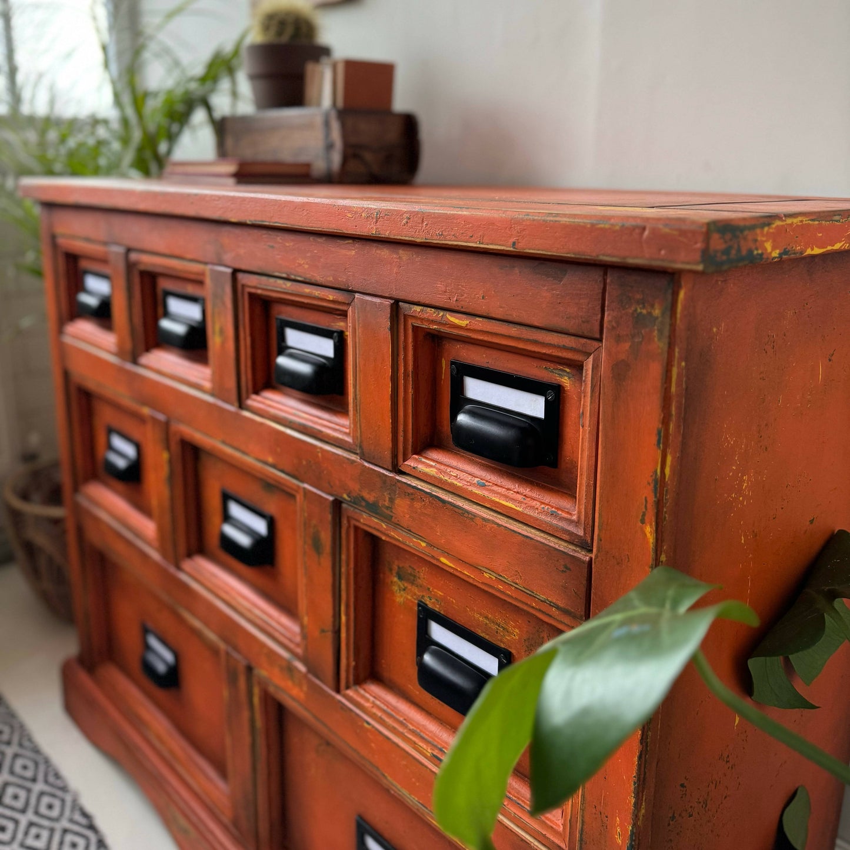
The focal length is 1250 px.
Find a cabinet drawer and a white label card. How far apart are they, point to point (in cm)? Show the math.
Cabinet drawer: at (500, 416), depth ≈ 90.0 cm
White label card: at (505, 397), depth ≈ 90.5 cm
Difference in the image plane ≈ 1.4 cm
Depth difference = 90.5 − 90.0 = 0.5 cm
Straight-line distance = √(difference in the image plane² + depth difference²) = √(1.4² + 0.5²) = 1.5 cm
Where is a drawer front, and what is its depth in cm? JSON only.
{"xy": [173, 677], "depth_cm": 137.5}
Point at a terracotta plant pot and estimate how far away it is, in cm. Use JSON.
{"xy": [280, 72], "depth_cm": 144.2}
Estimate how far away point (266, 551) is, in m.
1.16
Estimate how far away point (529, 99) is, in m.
1.35
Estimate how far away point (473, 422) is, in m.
0.91
